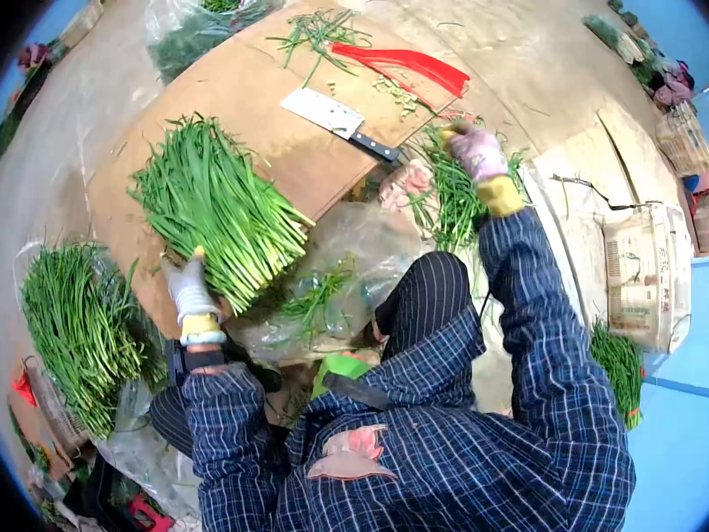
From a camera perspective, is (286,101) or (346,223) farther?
(346,223)

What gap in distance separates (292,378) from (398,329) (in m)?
0.517

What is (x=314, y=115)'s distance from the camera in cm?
49.7

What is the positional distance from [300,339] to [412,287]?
1.295ft

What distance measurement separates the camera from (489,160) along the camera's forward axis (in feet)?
1.053

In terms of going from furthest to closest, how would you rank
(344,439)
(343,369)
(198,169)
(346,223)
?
(346,223)
(343,369)
(198,169)
(344,439)

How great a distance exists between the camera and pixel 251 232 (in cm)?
41.1

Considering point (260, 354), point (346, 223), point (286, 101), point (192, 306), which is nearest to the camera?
point (192, 306)

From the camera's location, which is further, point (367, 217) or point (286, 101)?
point (367, 217)

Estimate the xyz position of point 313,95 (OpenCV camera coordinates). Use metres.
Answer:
(-0.096, -0.372, 0.504)

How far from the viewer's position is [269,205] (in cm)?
44.9

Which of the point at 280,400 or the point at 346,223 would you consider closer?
the point at 346,223

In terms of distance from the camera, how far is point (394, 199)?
2.788ft

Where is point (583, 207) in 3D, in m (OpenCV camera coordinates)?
(1.129, -0.297, 0.966)

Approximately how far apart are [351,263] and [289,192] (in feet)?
1.032

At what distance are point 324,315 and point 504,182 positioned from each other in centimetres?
52.6

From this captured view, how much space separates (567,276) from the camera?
0.913 m

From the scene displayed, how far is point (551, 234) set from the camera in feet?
2.956

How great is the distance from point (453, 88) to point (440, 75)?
0.046 m

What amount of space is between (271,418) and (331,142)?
2.744ft

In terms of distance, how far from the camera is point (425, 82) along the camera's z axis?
52.3 centimetres

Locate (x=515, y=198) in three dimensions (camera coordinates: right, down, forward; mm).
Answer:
(217, -93, 314)

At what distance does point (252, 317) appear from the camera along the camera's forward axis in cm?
73.5
